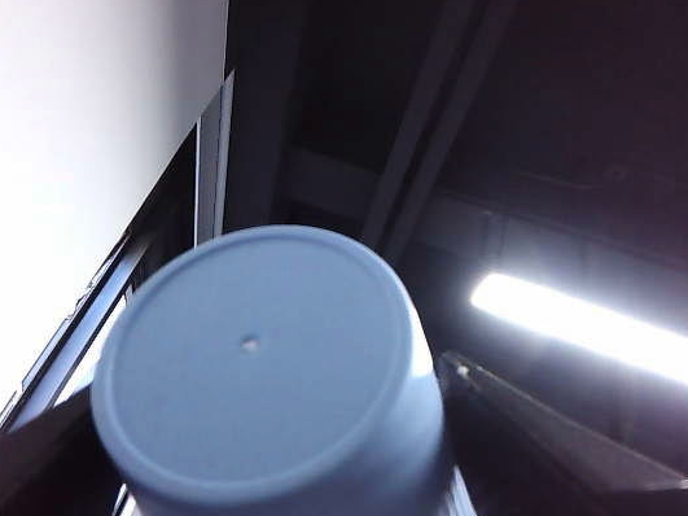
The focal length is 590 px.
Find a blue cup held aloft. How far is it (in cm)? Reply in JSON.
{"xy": [257, 359], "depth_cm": 9.8}
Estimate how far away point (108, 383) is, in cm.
9.9
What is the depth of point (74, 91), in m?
1.11
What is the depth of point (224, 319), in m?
0.10
